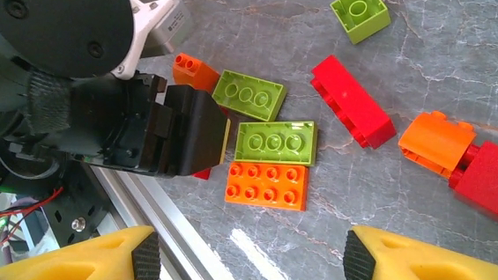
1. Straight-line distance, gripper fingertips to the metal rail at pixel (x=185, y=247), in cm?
21.2 cm
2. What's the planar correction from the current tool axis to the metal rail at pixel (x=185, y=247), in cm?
5.4 cm to the left, 15.2 cm down
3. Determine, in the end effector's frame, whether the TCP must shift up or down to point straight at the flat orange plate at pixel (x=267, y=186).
Down
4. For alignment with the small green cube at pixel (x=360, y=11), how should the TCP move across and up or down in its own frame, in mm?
83 mm to the right, 27 mm up
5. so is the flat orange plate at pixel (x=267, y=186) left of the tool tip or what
Nope
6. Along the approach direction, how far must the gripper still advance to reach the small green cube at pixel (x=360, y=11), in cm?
19.9 cm
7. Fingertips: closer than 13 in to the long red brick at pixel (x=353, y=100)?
Yep
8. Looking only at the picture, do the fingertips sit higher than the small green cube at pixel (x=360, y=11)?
Nope
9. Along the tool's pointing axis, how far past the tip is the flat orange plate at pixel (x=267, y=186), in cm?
13.7 cm
